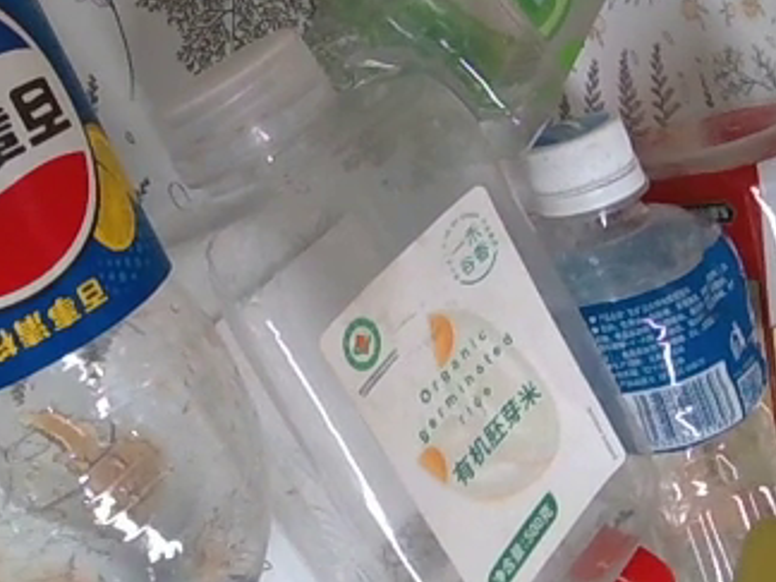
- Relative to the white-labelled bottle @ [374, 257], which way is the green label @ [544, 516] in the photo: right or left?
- right
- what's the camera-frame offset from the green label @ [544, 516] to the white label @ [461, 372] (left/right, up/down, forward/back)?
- 2.3 centimeters to the left / 3.7 centimeters up / 1.1 centimeters back
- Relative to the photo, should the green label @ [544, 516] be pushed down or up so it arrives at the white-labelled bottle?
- up
